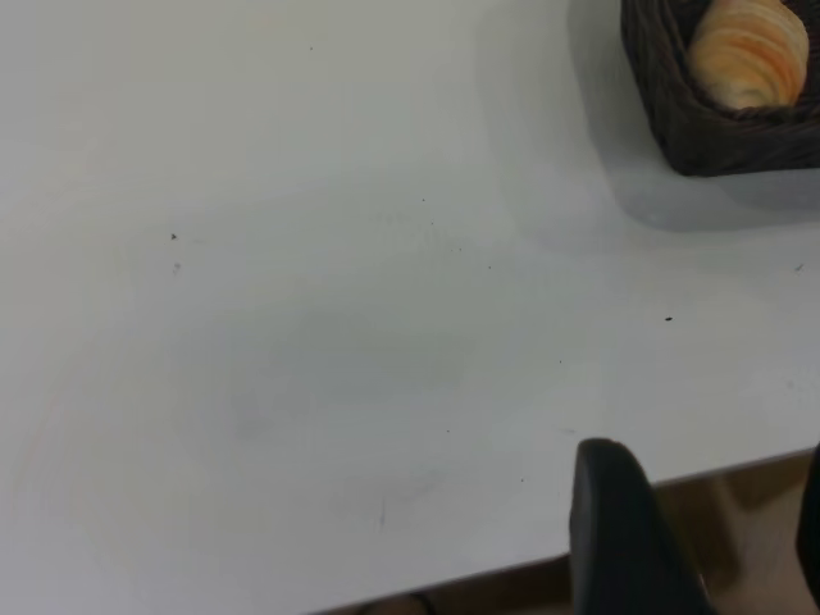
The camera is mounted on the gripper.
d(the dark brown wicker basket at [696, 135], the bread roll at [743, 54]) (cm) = 6.5
